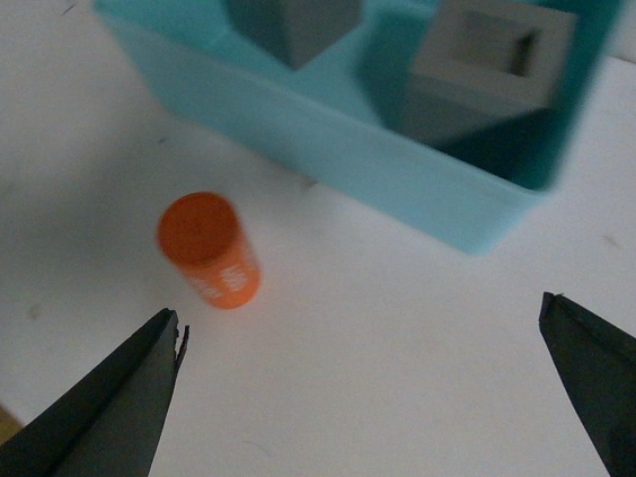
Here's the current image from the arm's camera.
**How distant is the orange cylinder at (211, 248) from the gripper fingertips? Round it.**
Approx. 15 cm

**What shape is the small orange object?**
A cylinder

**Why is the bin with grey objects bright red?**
The bin isn't red; it is light blue.

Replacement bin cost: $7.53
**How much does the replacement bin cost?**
$7.53

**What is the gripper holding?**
Nothing

